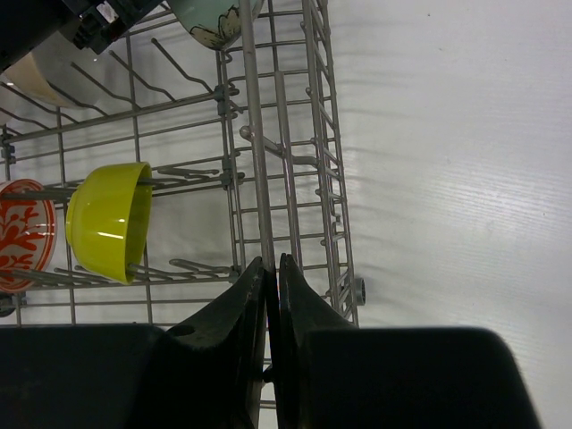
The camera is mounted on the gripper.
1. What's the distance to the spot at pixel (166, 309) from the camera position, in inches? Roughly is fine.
That's 16 inches.
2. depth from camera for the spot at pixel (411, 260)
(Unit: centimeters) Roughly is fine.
Estimated at 34 centimeters.
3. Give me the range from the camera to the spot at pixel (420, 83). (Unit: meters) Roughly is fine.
Around 0.33 meters.
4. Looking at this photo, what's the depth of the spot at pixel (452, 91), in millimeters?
The camera is 324 millimeters from the spot at pixel (452, 91).
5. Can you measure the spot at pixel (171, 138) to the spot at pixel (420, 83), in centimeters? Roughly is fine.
Best guess: 27 centimeters.
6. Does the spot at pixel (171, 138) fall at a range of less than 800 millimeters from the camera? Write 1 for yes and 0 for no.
1
